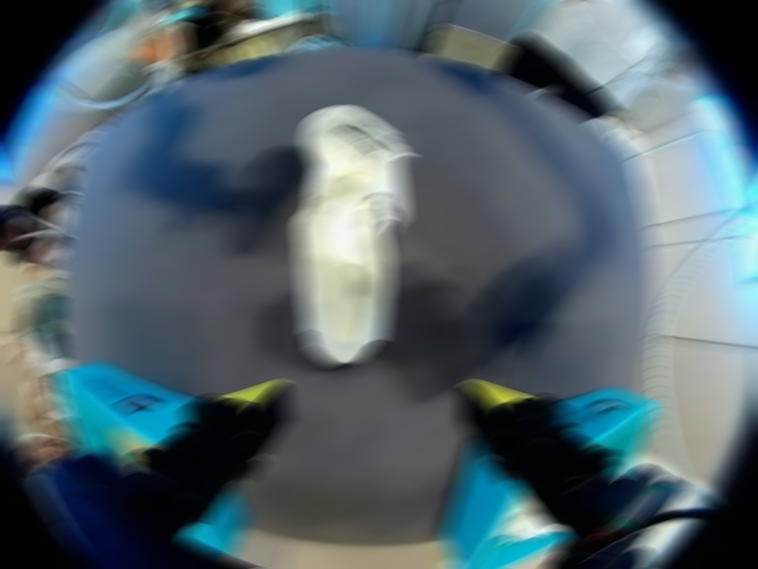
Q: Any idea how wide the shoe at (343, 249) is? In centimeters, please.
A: 7.2 centimetres
